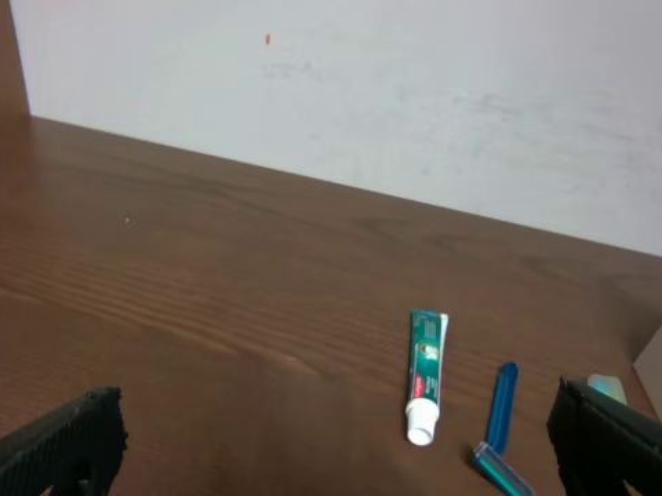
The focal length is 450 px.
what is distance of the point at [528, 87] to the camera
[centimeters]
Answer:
52.4cm.
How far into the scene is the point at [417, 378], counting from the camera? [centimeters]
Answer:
Maybe 31.2cm.
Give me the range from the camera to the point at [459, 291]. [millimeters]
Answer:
Looks like 448mm.
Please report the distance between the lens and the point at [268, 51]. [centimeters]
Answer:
Its depth is about 55.9cm.
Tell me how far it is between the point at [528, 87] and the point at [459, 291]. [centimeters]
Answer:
Looks like 26.5cm.
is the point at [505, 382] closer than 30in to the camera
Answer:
Yes
